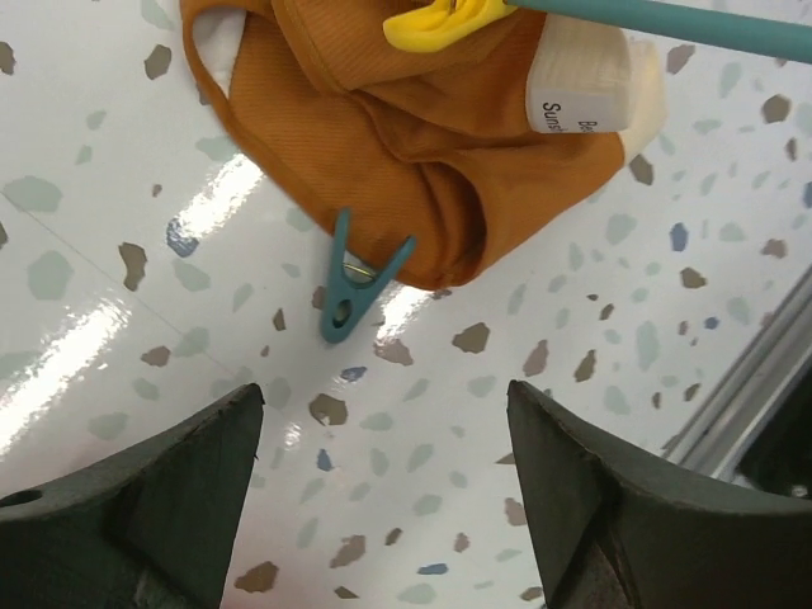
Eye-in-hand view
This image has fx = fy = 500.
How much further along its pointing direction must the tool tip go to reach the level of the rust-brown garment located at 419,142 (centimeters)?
Around 11.3 centimeters.
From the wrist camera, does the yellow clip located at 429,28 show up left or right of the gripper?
Right.
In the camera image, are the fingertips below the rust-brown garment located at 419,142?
Yes.
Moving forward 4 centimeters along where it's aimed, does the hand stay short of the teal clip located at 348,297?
Yes.
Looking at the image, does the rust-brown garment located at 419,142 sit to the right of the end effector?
Yes.
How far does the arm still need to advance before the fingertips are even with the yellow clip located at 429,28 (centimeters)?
Around 5.9 centimeters.
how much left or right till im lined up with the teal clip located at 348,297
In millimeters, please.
Left 21 millimeters.
